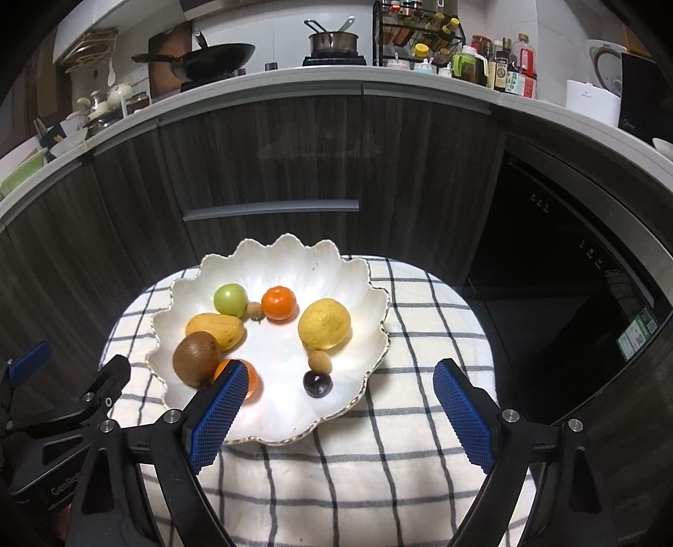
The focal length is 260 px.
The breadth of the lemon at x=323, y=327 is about 5 centimeters.
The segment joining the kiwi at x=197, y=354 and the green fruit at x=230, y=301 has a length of 10 centimeters.
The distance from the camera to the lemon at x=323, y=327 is 27 centimeters.
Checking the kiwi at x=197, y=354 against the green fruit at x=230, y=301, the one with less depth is the kiwi.
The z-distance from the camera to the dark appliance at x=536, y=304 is 49 centimeters.
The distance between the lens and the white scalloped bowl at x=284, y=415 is 24 centimeters.
